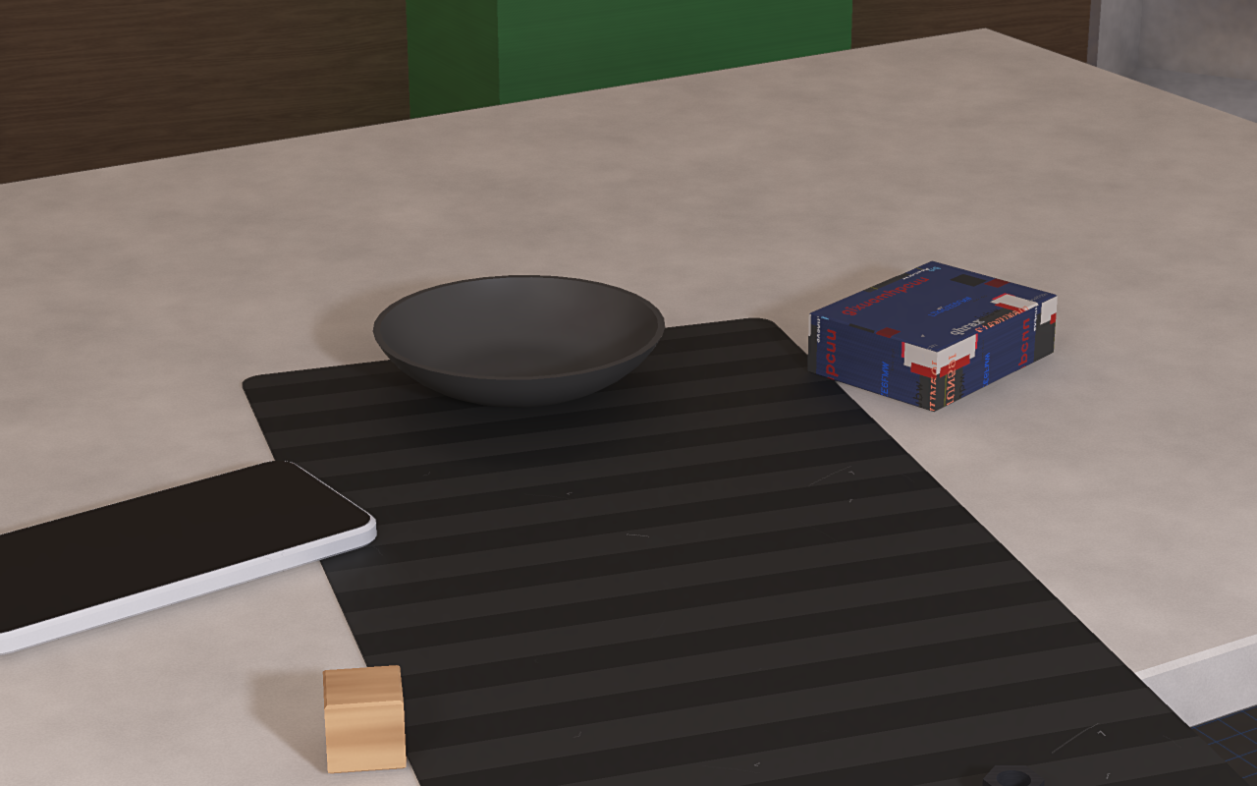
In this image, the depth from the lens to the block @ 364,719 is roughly 0.767 m.
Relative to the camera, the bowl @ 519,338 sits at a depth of 1.100 m.
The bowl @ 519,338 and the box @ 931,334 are 0.184 m apart.
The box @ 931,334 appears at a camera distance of 1.041 m.
